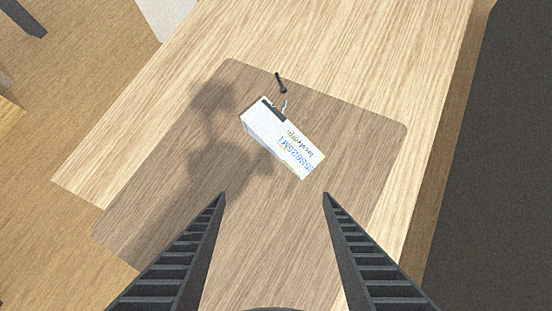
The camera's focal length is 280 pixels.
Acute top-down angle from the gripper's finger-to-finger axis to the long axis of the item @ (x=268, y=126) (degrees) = 45 degrees
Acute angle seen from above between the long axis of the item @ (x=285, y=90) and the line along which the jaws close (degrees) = 73 degrees
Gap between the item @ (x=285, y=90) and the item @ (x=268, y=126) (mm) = 38 millimeters
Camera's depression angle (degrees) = 64 degrees
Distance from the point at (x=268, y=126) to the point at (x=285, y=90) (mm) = 85 millimeters
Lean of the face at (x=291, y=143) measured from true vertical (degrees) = 73 degrees
